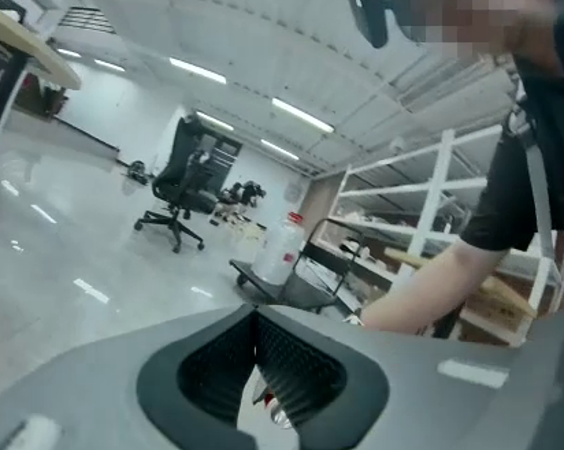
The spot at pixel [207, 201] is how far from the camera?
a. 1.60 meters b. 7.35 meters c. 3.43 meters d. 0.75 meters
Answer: a.
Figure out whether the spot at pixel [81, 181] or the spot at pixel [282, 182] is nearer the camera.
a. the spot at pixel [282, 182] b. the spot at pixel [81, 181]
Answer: b.
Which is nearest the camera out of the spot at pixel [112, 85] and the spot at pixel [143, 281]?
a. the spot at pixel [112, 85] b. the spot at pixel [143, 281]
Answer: b.
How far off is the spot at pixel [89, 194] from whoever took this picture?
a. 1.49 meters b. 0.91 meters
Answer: a.
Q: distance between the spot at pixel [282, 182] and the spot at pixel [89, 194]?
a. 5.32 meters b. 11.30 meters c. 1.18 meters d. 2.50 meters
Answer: a.
